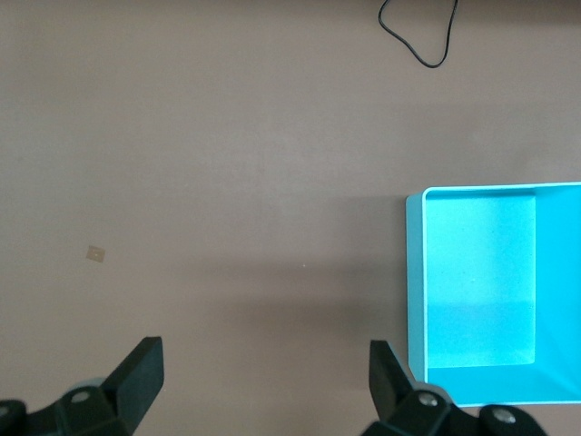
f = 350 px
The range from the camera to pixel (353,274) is 0.592 metres.
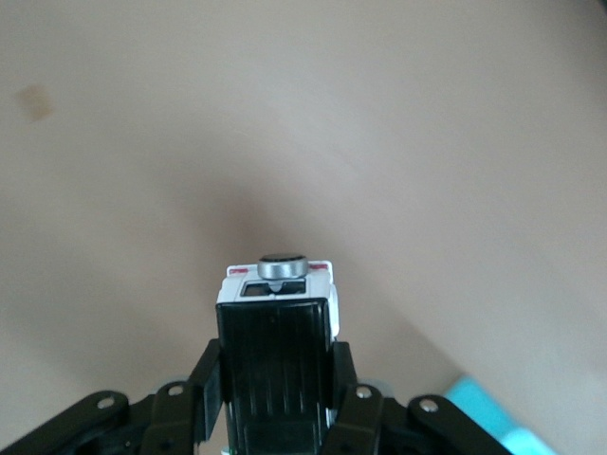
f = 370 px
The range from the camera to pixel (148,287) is 0.377 metres.
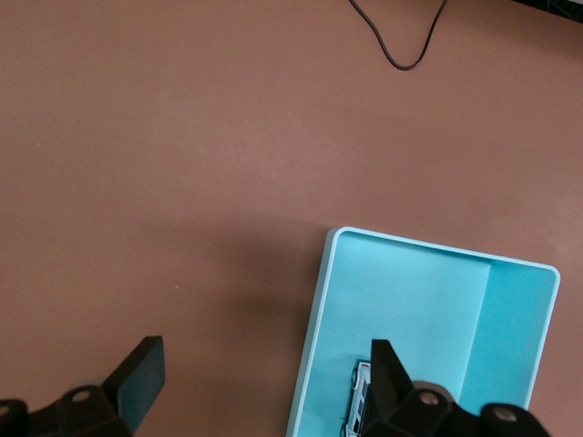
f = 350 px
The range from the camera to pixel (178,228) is 0.437 metres.
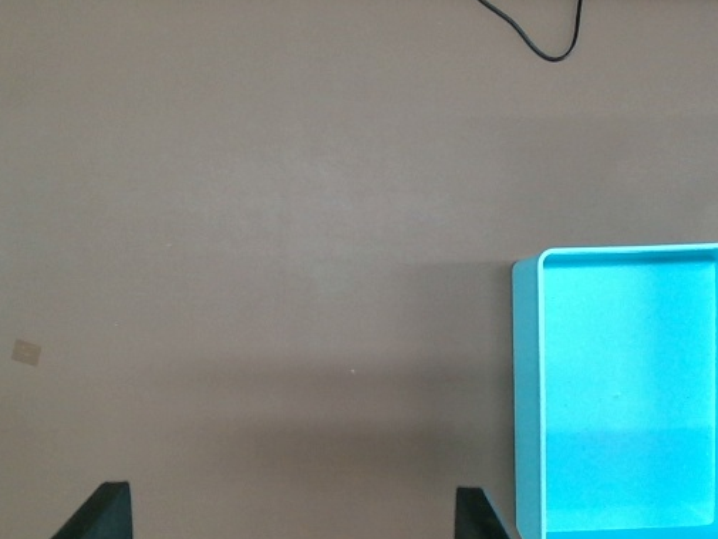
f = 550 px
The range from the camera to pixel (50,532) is 0.566 metres.
